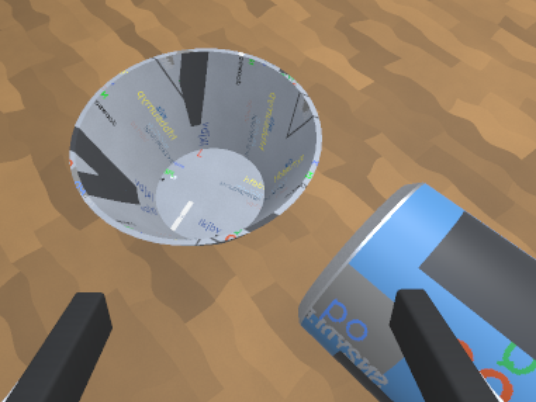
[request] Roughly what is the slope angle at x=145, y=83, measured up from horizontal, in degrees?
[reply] 67°.
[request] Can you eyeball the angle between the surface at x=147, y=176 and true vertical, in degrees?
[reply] 24°.
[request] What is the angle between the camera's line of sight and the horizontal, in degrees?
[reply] 59°.
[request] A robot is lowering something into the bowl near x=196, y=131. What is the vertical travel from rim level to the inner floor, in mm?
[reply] 50 millimetres.
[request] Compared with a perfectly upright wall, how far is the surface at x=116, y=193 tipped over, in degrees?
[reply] 24°.
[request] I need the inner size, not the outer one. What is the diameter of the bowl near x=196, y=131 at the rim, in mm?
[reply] 105 millimetres.
